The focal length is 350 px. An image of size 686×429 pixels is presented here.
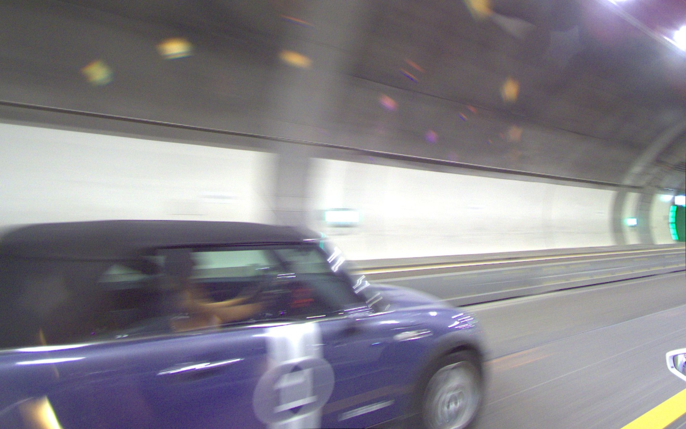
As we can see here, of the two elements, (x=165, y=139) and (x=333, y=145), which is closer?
(x=165, y=139)

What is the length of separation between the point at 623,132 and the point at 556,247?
601cm

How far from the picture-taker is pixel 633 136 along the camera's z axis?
17088 mm

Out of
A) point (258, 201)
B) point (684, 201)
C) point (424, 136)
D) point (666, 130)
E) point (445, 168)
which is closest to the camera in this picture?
point (258, 201)

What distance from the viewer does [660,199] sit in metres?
21.9

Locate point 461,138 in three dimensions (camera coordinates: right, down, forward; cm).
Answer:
(411, -267, 1254)

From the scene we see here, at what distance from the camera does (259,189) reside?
378 inches

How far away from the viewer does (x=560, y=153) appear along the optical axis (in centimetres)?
1557

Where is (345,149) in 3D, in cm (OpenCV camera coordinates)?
(-1, -195, 1059)

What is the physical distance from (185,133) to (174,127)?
268mm

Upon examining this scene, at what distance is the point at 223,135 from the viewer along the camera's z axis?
880 cm

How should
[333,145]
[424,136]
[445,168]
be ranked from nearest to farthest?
[333,145], [424,136], [445,168]

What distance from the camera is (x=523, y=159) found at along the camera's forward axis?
1475cm

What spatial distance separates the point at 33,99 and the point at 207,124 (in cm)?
321

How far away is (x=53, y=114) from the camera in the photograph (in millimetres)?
7095

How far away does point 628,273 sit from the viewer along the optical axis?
8.91 m

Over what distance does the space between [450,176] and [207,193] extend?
8539 mm

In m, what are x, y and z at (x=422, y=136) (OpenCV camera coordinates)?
(2.57, -2.58, 11.73)

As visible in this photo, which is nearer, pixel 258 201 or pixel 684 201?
pixel 258 201

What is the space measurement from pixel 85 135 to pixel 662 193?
95.4 ft

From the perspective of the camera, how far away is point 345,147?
34.5 ft

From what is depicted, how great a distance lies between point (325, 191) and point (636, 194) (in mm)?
20923

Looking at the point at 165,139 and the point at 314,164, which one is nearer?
the point at 165,139
